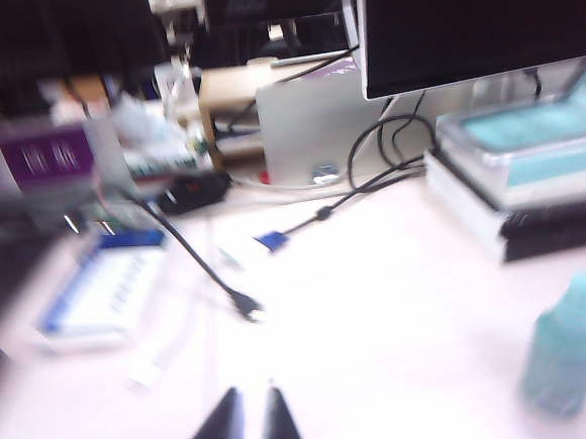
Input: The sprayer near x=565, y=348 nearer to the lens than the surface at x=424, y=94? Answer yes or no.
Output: yes
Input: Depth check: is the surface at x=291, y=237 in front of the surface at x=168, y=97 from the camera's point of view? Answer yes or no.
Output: yes
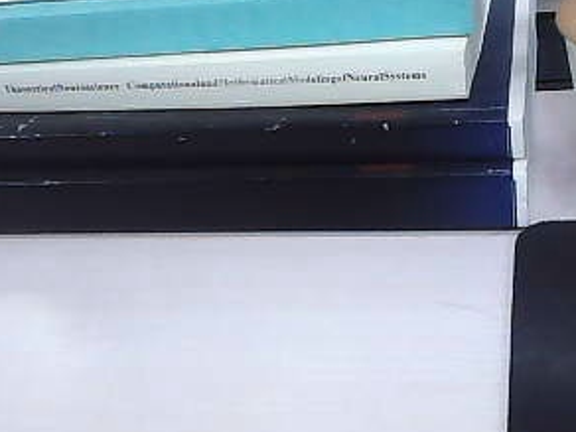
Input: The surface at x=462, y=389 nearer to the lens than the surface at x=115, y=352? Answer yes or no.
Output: yes
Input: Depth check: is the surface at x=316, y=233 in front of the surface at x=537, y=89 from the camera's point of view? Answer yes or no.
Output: yes
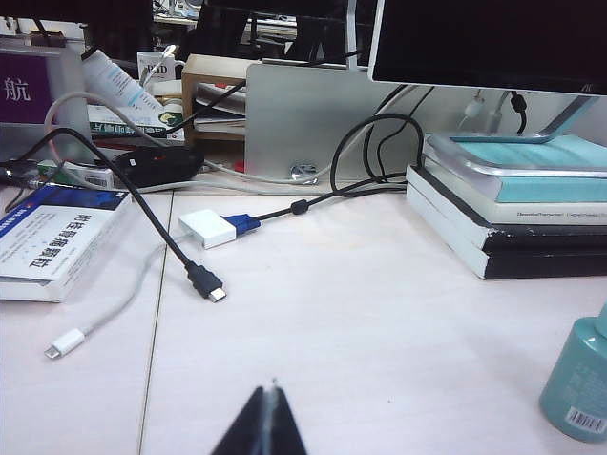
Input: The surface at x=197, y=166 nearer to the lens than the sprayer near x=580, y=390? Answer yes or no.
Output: no
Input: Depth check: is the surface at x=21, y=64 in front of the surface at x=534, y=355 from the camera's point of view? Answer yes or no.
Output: no
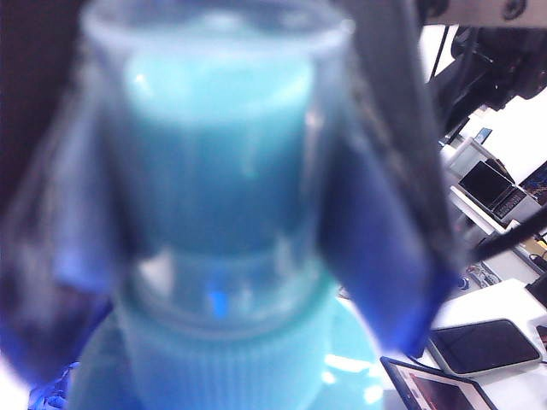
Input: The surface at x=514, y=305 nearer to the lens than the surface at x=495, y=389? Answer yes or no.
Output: no
